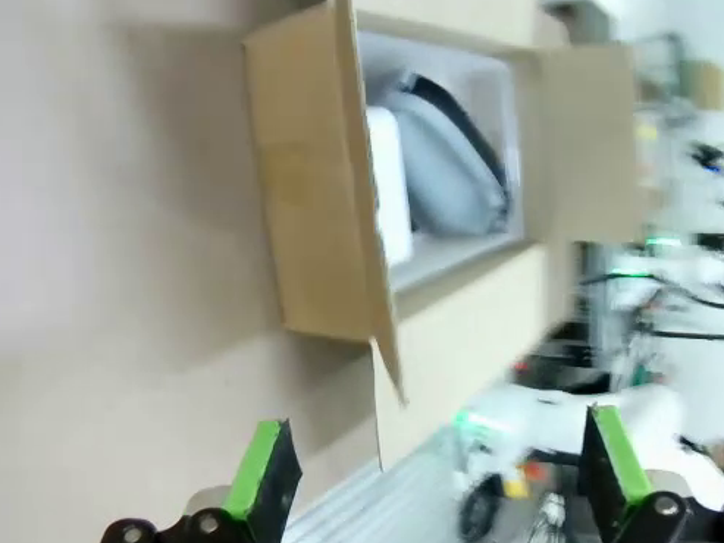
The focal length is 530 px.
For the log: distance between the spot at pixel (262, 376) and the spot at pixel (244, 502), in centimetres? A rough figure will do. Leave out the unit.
34
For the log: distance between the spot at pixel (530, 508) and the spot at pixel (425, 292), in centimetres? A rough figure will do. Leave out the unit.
89
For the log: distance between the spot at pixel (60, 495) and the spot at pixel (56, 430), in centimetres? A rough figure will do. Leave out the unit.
5
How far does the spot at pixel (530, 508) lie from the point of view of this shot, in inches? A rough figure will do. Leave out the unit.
44
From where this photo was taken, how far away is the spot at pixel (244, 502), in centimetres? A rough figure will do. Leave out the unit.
11
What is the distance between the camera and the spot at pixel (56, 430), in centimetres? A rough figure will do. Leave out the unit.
30
